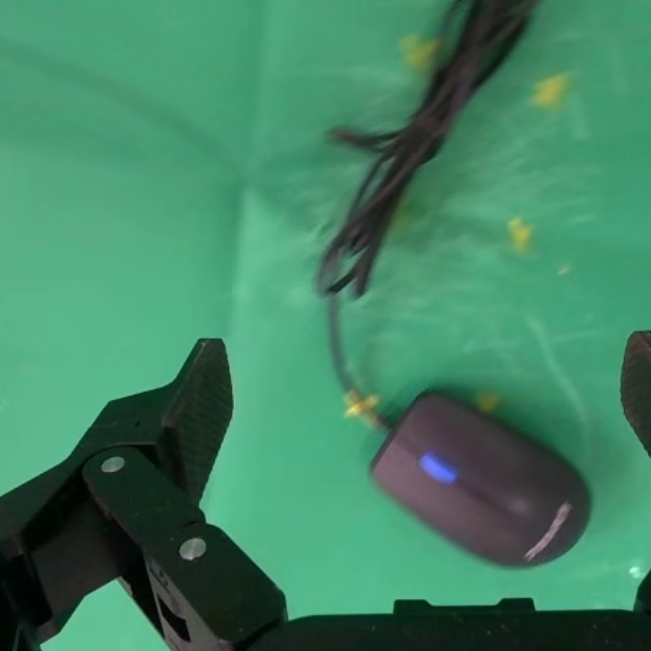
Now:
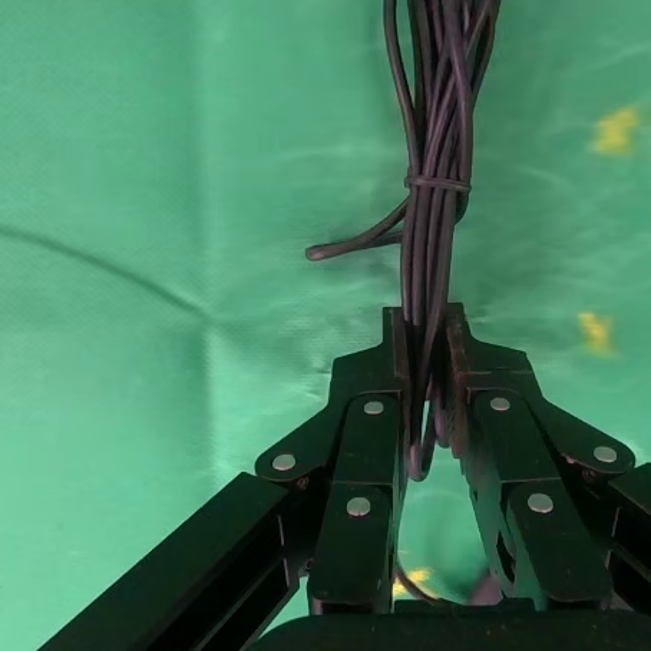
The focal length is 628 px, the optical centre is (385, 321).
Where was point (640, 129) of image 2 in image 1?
[568, 92]
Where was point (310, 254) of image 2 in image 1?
[328, 142]
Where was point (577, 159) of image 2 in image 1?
[520, 107]
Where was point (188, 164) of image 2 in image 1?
[253, 64]
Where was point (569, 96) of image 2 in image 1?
[521, 60]
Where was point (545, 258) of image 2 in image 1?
[490, 173]
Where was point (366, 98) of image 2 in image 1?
[382, 38]
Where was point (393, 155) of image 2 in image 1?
[395, 82]
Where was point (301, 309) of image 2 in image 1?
[315, 181]
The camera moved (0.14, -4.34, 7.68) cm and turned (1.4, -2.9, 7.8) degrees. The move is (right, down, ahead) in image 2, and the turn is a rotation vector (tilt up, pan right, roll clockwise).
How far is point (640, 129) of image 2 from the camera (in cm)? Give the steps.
In image 1: (568, 92)
Lens distortion: small
With the camera's turn undone = (568, 92) rotated by (-1.4, 2.9, -7.8) degrees = (569, 81)
Parallax in x = 569 - 640 = -71 px
Pixels from centre = 569 - 385 = 184 px
Depth = (focal length * move right - pixels from centre * move ahead) / parallax = (628 * 0.14 - 184 * 7.68) / (-71) = (87.92 - 1413.12) / (-71) = -1325.2 / (-71) = 18.7 cm
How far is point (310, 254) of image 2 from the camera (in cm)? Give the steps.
In image 1: (328, 142)
Lens distortion: small
With the camera's turn undone = (328, 142) rotated by (-1.4, 2.9, -7.8) degrees = (338, 166)
Parallax in y = 166 - 254 = -88 px
Pixels from centre = 166 - 321 = -155 px
Depth = (focal length * move down - pixels from centre * move ahead) / parallax = (628 * (-4.34) - (-155) * 7.68) / (-88) = (-2725.52 - (-1190.4)) / (-88) = -1535.12 / (-88) = 17.4 cm
